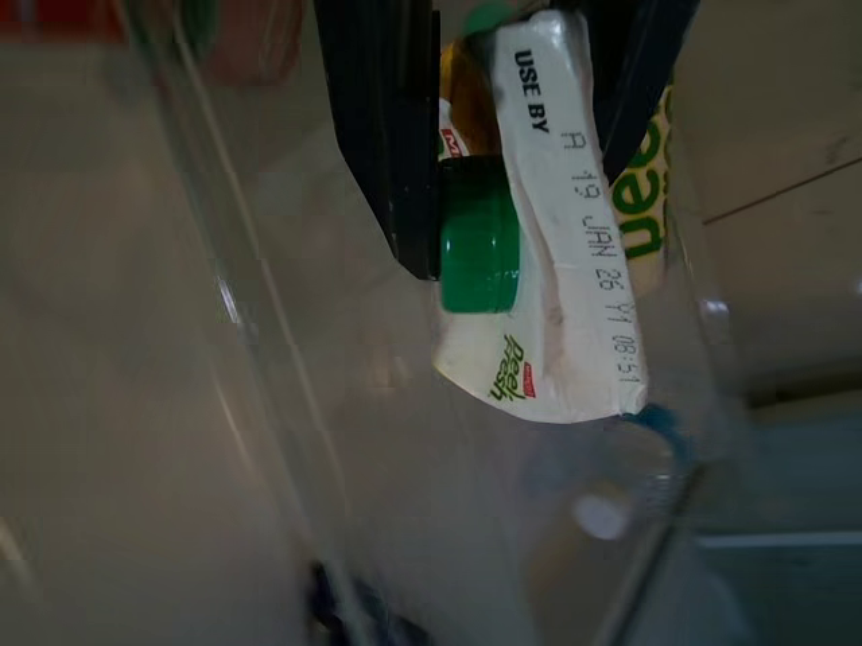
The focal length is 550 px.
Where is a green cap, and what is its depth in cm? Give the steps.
Position in the image: (480, 255)
Edges: (477, 156), (481, 312)
Size in pixels = sqrt((481 - 477)**2 + (312 - 156)**2) = 156 px
Real size ~ 2.6 cm
Depth = focal length * real size / size in pixels = 550 * 2.6 / 156 = 9.2 cm
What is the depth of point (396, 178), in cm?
7.8
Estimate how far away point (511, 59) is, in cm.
6.9
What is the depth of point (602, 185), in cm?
7.2
